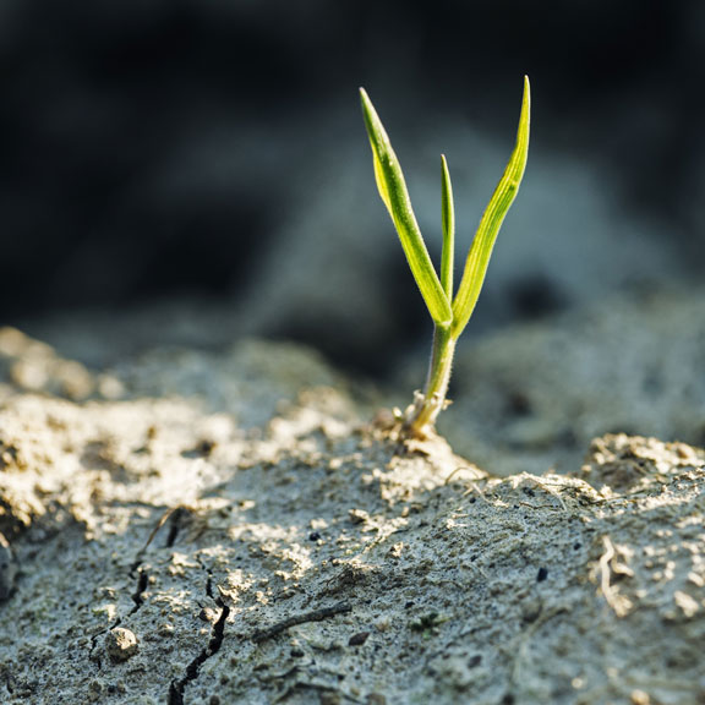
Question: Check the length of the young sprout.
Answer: 0.041 metres

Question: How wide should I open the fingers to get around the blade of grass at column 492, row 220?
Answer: 0.002 metres

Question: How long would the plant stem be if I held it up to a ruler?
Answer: 0.013 metres

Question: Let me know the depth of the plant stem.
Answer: 0.116 metres

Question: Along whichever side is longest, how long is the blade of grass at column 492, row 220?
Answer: 0.030 metres

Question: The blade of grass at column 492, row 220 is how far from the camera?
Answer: 0.110 metres

